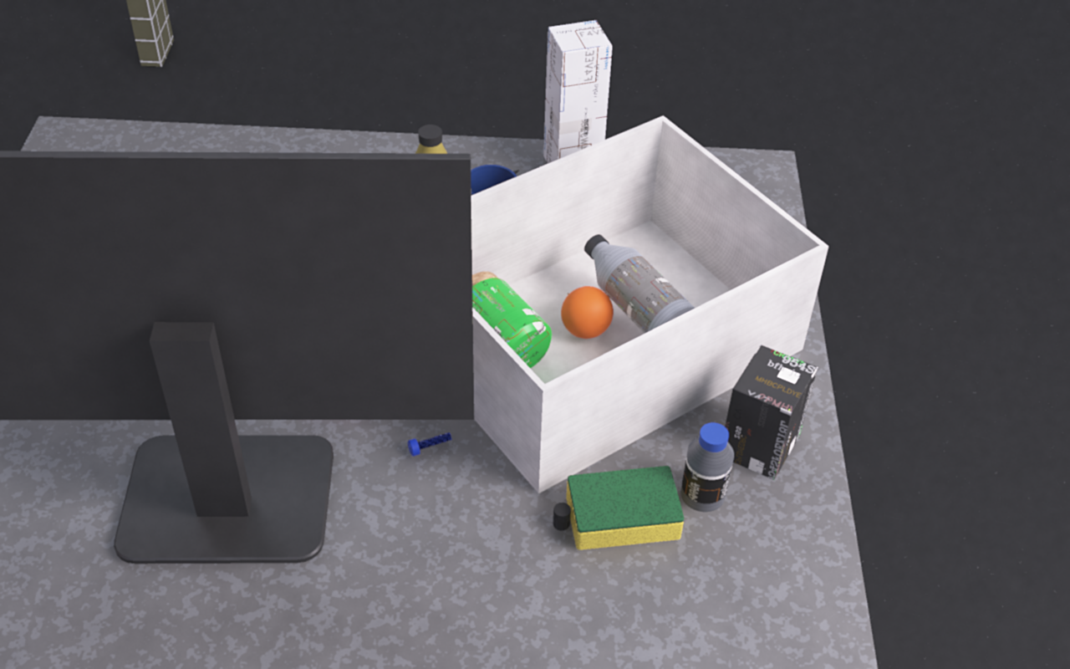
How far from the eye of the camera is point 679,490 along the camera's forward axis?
143.1 cm

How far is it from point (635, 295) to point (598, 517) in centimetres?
29.6

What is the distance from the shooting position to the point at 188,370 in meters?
1.214

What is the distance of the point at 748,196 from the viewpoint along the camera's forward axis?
154.5 cm

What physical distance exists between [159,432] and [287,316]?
1.173ft

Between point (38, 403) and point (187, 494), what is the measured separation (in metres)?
0.196

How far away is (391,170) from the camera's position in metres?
1.083

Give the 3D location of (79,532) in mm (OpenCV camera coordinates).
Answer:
(-487, 211, 1371)

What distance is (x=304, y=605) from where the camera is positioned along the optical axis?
1.315 meters

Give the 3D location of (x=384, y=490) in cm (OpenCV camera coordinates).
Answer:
(-16.7, 17.3, 142.0)

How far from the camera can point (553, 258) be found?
5.493 ft

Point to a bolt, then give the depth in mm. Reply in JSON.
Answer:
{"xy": [426, 443], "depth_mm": 1452}

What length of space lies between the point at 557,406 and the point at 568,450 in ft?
0.278

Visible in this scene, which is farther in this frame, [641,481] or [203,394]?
[641,481]

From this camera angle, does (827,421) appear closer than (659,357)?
No

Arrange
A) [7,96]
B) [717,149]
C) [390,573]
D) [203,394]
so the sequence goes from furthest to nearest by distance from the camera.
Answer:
[7,96] > [717,149] > [390,573] > [203,394]

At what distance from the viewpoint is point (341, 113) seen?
3020 millimetres

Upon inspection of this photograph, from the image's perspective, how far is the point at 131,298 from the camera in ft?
3.878

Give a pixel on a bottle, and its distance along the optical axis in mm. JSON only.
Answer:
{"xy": [707, 469], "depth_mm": 1359}
